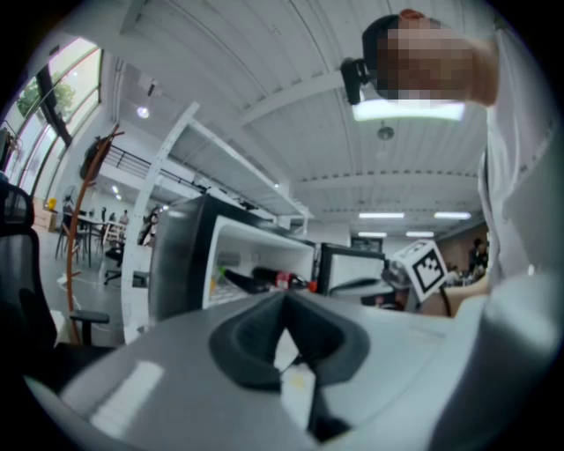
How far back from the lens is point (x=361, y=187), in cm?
about 269.4 cm
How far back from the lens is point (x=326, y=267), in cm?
about 43.1 cm
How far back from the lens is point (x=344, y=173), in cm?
about 241.8 cm
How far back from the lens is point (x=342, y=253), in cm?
about 46.3 cm
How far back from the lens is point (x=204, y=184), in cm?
about 600.5 cm
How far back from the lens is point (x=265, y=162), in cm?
about 208.6 cm
